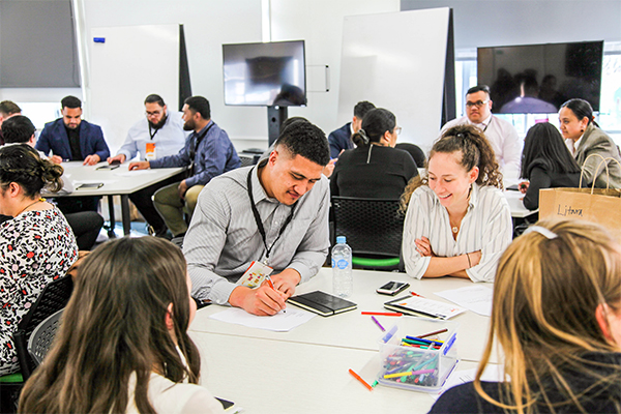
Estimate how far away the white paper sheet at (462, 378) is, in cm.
141.0
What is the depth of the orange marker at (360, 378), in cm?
144.1
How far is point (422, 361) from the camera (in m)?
1.417
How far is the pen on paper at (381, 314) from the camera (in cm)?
189.9
